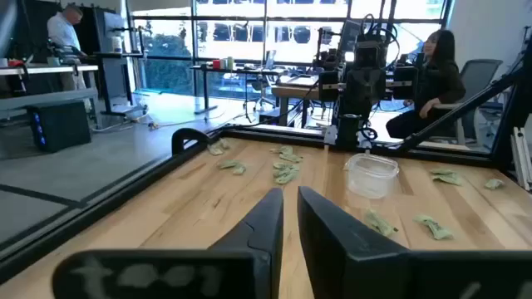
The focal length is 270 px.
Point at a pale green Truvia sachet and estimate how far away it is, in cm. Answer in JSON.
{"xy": [442, 232], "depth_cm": 39.6}
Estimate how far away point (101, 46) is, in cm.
367.1
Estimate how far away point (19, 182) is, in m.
2.333
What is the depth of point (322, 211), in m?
0.082
